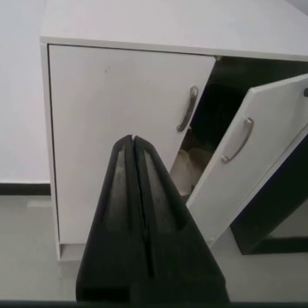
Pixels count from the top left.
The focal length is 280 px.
1. Distance between the cabinet seen at x=120, y=128 and the surface at x=262, y=179 please
[centimeters] Roughly is fine.
~37 cm.
2. I want to know how far the cabinet seen at x=120, y=128 is from the camera. [centimeters] Roughly is fine.
~46 cm.
3. what is distance of the surface at x=267, y=37 to the camera
[centimeters] Roughly is fine.
~46 cm.
4. Looking from the camera, how much further away is the surface at x=40, y=180 than the surface at x=79, y=167 (centimeters)? Roughly is fine.
~41 cm.
5. What's the distance between the surface at x=267, y=37 and the surface at x=79, y=167 (centimeters)? Roughly is fine.
~37 cm.
6. Of the two, the surface at x=262, y=179 and the surface at x=161, y=46, which one is farther back?
The surface at x=262, y=179.
